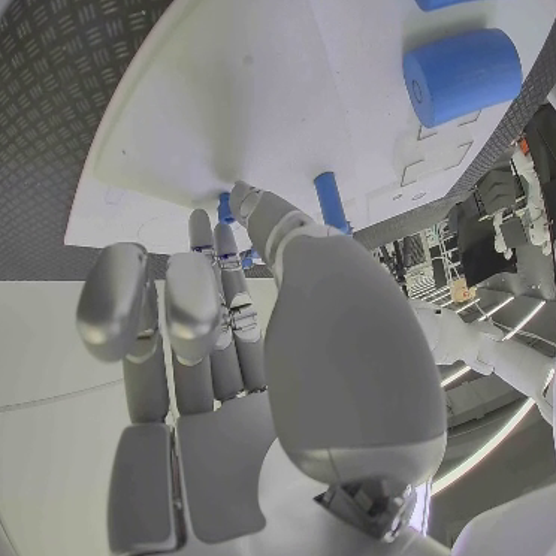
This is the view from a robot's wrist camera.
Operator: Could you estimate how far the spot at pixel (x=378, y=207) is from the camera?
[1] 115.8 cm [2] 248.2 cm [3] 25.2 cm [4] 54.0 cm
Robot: [3] 25.2 cm
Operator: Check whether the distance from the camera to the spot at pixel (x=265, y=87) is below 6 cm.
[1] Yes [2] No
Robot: [2] No
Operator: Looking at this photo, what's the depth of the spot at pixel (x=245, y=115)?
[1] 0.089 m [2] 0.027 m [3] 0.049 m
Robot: [1] 0.089 m
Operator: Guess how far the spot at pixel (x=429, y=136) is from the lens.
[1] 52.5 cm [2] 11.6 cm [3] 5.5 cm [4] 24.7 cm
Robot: [2] 11.6 cm
